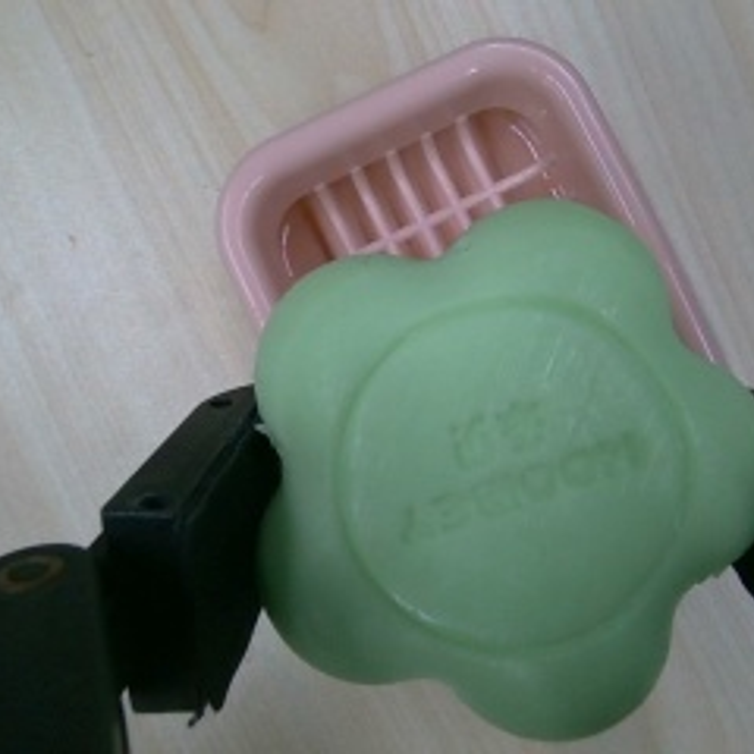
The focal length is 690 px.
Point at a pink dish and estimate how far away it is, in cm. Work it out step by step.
Location: (482, 133)
Edge pixels: (236, 169), (646, 203)
Size in pixels = √((646 - 236)² + (203 - 169)²) = 411 px
Actual size ≈ 8.5 cm
Depth = focal length · actual size / size in pixels = 690 · 8.5 / 411 = 14.3 cm
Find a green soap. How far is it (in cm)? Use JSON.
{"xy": [529, 457], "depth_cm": 6.8}
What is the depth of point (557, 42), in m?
0.174
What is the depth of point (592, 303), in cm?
6.9
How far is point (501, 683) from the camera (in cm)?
6.9
